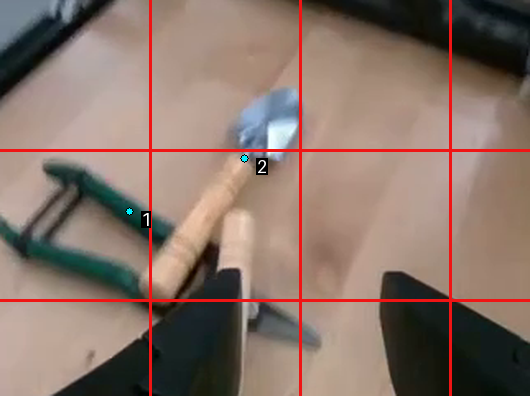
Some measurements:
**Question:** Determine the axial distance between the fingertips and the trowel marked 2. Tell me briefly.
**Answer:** Close to 182 millimeters.

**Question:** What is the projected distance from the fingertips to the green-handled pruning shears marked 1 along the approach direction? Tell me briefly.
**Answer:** 155 millimeters in the pointing direction.

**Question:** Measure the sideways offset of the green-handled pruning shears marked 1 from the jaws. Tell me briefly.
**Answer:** 80 millimeters to the left, roughly.

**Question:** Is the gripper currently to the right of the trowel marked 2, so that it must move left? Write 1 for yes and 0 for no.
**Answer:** 1

